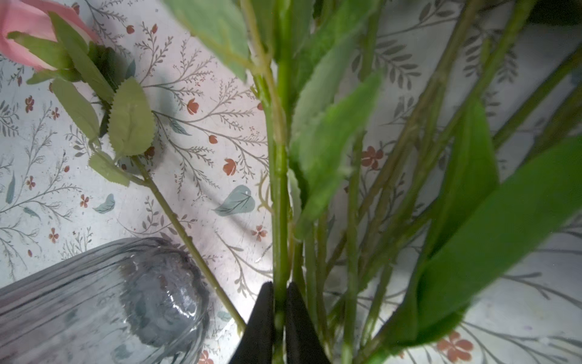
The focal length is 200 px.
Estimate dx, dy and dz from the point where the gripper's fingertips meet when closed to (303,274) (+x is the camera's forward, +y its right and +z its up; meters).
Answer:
(0.008, 0.013, 0.005)

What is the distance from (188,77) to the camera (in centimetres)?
16.3

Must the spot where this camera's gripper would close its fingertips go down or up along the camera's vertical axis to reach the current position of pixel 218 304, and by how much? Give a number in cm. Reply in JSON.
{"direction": "down", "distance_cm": 3.8}

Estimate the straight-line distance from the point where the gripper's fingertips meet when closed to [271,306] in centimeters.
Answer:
1.7

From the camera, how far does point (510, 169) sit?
0.106 metres

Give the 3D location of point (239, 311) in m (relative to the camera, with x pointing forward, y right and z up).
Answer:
(0.146, -0.030, -0.090)

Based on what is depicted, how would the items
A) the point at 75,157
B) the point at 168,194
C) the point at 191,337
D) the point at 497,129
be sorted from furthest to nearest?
1. the point at 75,157
2. the point at 168,194
3. the point at 191,337
4. the point at 497,129

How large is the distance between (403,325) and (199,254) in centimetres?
13.2

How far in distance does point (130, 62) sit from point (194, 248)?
0.162m

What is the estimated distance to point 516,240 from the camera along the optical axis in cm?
7.0

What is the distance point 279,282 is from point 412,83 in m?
0.125

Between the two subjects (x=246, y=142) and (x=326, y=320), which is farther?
(x=246, y=142)

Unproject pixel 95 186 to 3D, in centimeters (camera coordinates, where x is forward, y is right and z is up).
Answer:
(18.9, -17.1, -0.8)

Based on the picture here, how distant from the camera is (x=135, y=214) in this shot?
175 millimetres

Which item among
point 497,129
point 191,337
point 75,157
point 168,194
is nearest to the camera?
point 497,129

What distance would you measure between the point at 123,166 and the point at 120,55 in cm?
9.4

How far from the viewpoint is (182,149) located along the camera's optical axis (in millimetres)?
163

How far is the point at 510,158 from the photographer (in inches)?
4.16

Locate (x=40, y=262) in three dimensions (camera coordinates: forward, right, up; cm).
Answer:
(21.0, -24.7, -8.3)

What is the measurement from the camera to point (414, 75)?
119 mm

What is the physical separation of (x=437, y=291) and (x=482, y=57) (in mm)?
116

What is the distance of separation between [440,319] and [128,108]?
0.205 metres

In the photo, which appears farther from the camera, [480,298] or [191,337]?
[191,337]

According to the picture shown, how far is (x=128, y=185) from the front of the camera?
0.154m

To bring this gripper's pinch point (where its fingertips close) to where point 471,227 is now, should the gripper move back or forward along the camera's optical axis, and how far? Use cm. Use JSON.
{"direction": "back", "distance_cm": 2.0}

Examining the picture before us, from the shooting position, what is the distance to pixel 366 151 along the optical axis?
0.411ft

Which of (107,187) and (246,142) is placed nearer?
(246,142)
